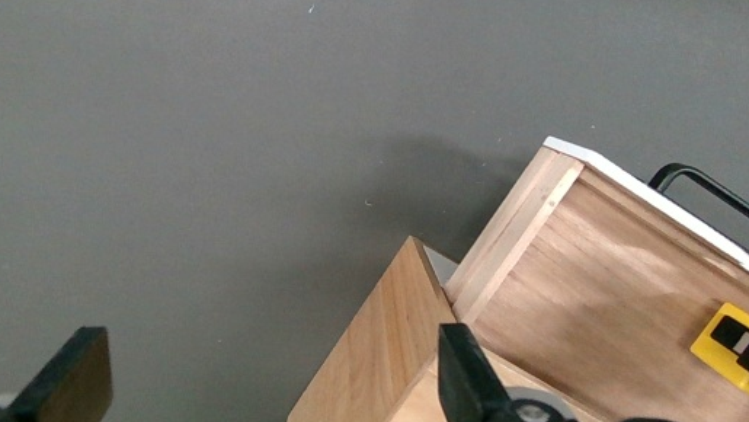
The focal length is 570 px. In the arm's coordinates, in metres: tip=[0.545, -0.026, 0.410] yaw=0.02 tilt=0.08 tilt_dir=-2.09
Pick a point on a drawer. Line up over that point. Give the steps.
Drawer: pixel (613, 275)
Spot straight below the gripper: (319, 144)
Gap right in the image ~ 0.242 m
Gap up in the image ~ -0.092 m
Image right, in the arm's axes = (cos(yaw), sin(yaw)) = (cos(0.02), sin(0.02)) = (1.000, 0.020)
Image up, in the arm's axes = (-sin(yaw), cos(yaw)) = (-0.020, 1.000)
Move = gap right * image right + gap up * image up = 0.242 * (1.000, 0.020) + (-0.092) * (-0.020, 1.000) = (0.244, -0.087) m
New position = tip + move = (0.545, -0.026) + (0.244, -0.087) = (0.789, -0.113) m
Length of the move = sqrt(0.244**2 + (-0.087)**2) = 0.259 m
Already lined up (within 0.02 m)? 0.259 >= 0.02, so no
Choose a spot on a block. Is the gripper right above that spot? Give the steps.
Block: pixel (732, 339)
Spot straight below the gripper: (319, 144)
Gap right in the image ~ 0.326 m
Gap up in the image ~ -0.136 m
Image right, in the arm's axes = (cos(yaw), sin(yaw)) = (cos(0.02), sin(0.02)) = (1.000, 0.020)
Image up, in the arm's axes = (-sin(yaw), cos(yaw)) = (-0.020, 1.000)
Move = gap right * image right + gap up * image up = 0.326 * (1.000, 0.020) + (-0.136) * (-0.020, 1.000) = (0.329, -0.129) m
New position = tip + move = (0.545, -0.026) + (0.329, -0.129) = (0.874, -0.155) m
Length of the move = sqrt(0.329**2 + (-0.129)**2) = 0.353 m
Lined up (within 0.02 m)? 0.353 >= 0.02, so no
